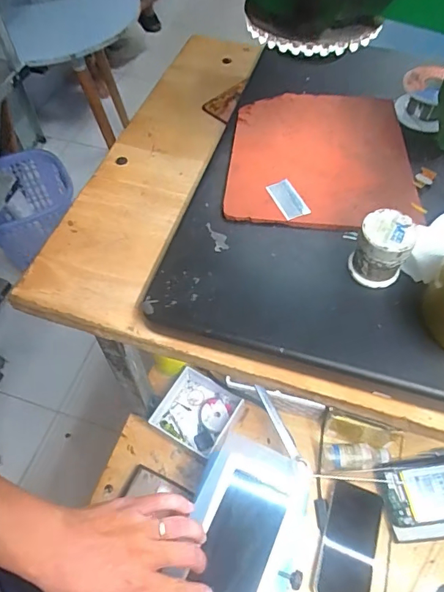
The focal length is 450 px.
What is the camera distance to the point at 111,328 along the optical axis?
32.1 cm

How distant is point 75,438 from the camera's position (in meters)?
1.38

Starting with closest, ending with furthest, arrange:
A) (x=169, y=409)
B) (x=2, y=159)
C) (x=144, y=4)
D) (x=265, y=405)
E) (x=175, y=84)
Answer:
(x=175, y=84), (x=265, y=405), (x=169, y=409), (x=2, y=159), (x=144, y=4)

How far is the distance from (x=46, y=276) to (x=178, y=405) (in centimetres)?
40.1

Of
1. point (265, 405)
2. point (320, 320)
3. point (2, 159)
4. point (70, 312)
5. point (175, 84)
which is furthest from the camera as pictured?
point (2, 159)

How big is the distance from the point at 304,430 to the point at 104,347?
0.34 m

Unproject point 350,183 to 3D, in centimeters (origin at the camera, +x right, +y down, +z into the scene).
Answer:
(9.9, -8.7, 34.8)

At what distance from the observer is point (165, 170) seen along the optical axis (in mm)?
404

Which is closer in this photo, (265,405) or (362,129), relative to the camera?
(362,129)

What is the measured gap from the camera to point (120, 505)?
43.8 cm

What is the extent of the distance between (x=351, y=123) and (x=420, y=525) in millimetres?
515

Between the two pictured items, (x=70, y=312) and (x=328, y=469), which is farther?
(x=328, y=469)

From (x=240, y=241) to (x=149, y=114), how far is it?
0.20 metres

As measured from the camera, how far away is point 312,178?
0.36 meters

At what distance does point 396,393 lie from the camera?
279 millimetres

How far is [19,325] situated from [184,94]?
130.2cm

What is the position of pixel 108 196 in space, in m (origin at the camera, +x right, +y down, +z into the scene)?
(-0.099, -0.087, 0.392)

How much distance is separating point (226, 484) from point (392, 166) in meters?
0.37

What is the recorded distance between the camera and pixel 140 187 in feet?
1.29

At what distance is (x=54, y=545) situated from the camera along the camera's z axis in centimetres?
39.1

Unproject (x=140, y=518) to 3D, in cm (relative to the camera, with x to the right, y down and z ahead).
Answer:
(-7.7, 21.3, 42.9)

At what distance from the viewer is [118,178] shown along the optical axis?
40.3 centimetres

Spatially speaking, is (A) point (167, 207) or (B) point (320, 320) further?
(A) point (167, 207)
